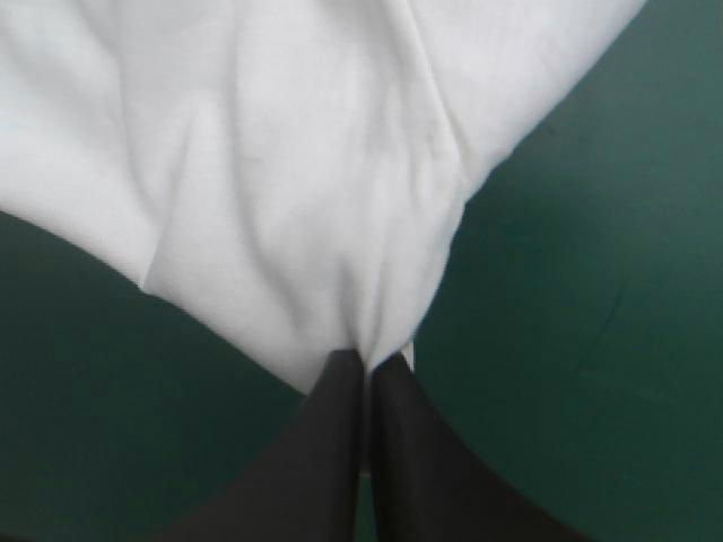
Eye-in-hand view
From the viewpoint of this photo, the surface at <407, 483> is 72 mm away.
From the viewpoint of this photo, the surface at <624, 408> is 182 mm away.
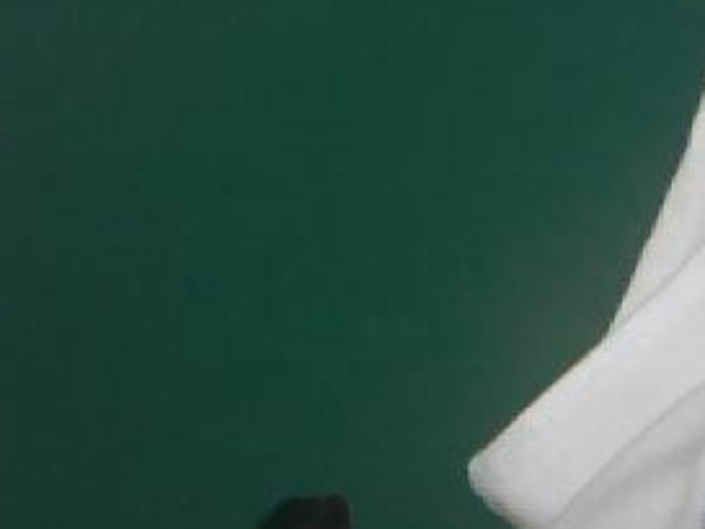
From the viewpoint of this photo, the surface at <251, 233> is 300 mm away.
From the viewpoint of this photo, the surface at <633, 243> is 230 mm away.
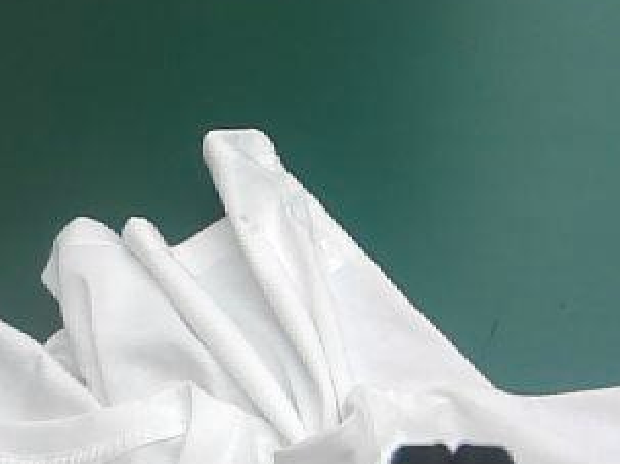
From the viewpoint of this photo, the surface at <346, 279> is 533 mm away.
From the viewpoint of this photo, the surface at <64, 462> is 498 mm away.
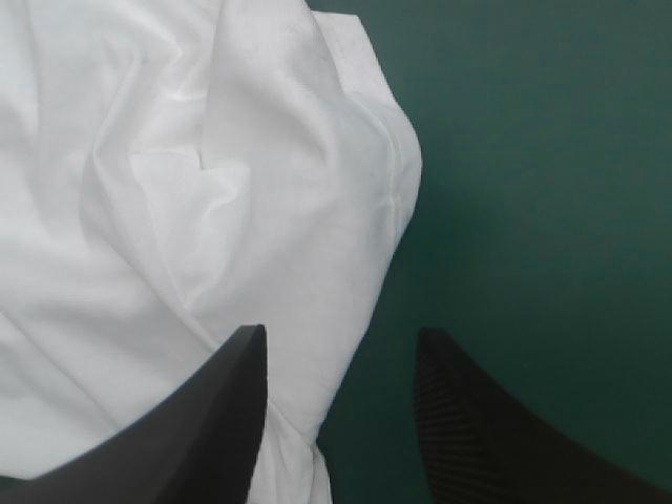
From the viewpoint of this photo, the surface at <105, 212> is 235 mm away.
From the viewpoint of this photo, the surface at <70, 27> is 243 mm away.
